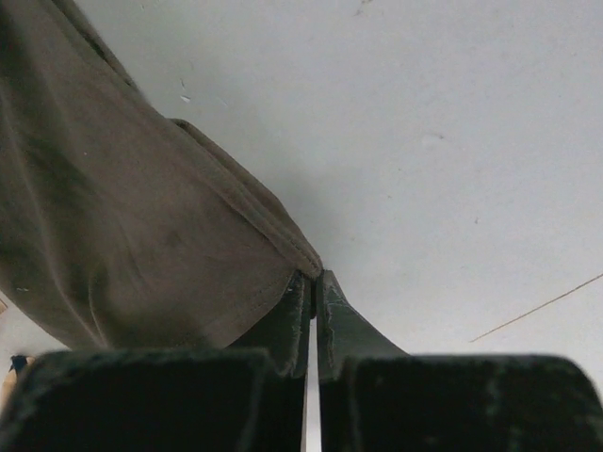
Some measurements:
What's the depth of the surface at 154,162 in this frame? Tell me briefly.
Answer: 0.146 meters.
I want to know how far the surface at 407,165 is from the camera. Answer in a sentence.
Answer: The surface at 407,165 sits about 0.116 meters away.
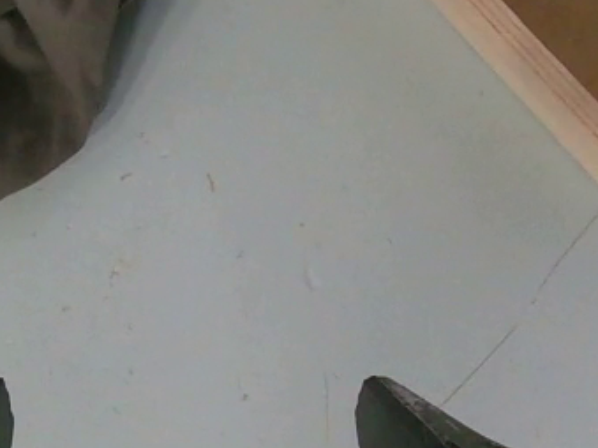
What's the depth of the surface at 471,207 in this frame? Tell me briefly.
Answer: 0.274 meters.
I want to know how far the surface at 547,314 is from the camera. Answer in a sentence.
Answer: The surface at 547,314 sits about 0.266 meters away.
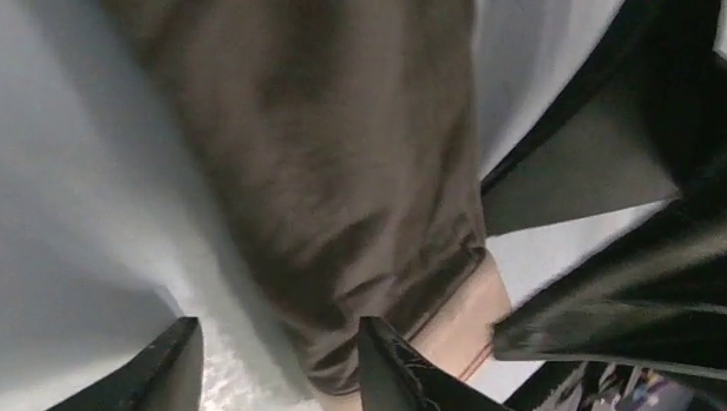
What's the depth of the surface at 248,82 in this frame? Tell me briefly.
Answer: 0.122 meters.
I want to know how far the surface at 207,32 is from the camera. Answer in a sentence.
Answer: The surface at 207,32 sits about 0.112 meters away.
